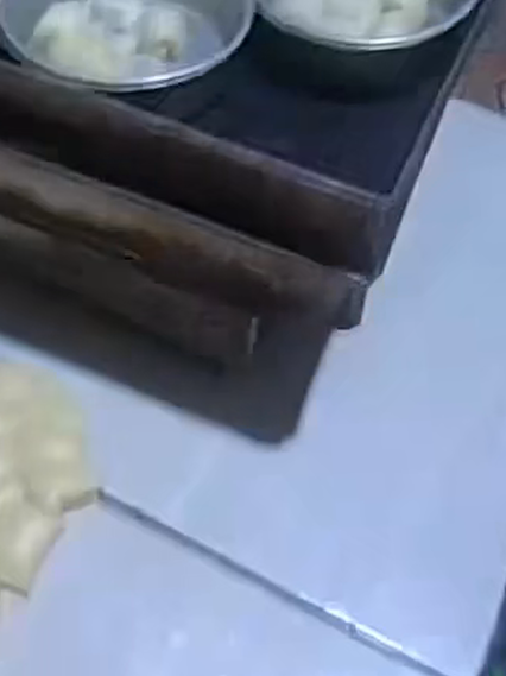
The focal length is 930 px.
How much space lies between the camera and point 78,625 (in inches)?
23.16

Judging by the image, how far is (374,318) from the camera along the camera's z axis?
73.1 centimetres

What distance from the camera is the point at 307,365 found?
0.705 m

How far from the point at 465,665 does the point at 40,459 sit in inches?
11.78

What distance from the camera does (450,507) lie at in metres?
0.662

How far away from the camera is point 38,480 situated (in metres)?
0.631

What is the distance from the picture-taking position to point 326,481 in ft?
2.177

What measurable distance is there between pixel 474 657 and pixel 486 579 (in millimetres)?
52

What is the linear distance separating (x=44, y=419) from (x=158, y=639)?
0.164m

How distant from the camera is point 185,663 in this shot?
1.956 feet

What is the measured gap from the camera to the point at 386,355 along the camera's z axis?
2.380 ft

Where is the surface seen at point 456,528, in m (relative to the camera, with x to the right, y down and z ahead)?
(0.138, 0.126, 0.652)

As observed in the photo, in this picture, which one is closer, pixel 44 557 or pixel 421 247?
pixel 44 557

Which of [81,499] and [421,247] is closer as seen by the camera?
[81,499]

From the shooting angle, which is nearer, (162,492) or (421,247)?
(162,492)

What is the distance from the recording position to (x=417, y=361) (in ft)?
2.396

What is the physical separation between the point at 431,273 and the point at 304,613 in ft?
0.948

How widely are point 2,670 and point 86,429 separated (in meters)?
0.161

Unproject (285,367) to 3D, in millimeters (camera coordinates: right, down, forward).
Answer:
(24, 21, 704)

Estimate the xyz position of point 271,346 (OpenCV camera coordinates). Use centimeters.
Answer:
(1.4, 0.5, 70.9)

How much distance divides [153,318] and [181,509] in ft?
0.418
